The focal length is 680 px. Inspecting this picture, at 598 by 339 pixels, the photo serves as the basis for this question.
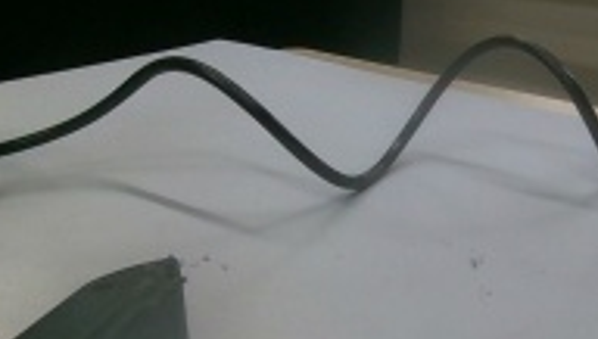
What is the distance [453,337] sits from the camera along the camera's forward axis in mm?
233

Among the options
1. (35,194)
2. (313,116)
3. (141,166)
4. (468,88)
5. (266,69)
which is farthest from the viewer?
(266,69)

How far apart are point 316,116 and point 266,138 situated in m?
0.051

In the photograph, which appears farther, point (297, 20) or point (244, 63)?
point (297, 20)

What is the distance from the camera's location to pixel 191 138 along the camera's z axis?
0.454m

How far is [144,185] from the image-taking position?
1.268 ft

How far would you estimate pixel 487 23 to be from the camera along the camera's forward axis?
66.42 inches

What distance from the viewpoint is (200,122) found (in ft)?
1.593

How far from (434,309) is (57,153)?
0.905ft

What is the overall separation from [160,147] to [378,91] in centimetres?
18.4

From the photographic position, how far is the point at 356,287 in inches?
10.65

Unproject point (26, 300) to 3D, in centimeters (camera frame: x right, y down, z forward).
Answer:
(-10.3, 5.2, 28.2)

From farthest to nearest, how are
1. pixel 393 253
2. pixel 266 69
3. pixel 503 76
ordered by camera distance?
pixel 503 76
pixel 266 69
pixel 393 253

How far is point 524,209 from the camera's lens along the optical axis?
0.326m

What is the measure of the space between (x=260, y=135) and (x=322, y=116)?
0.054 meters

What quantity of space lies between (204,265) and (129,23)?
0.913 meters

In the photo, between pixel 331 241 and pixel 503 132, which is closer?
pixel 331 241

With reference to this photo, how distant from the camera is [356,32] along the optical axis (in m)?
1.475

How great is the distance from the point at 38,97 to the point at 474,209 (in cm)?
36.4

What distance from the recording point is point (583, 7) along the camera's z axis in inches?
58.81

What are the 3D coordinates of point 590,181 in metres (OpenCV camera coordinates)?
(0.160, 0.006, 0.354)

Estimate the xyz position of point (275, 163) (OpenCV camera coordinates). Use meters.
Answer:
(-0.012, -0.003, 0.406)

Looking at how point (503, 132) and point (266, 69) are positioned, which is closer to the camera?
point (503, 132)
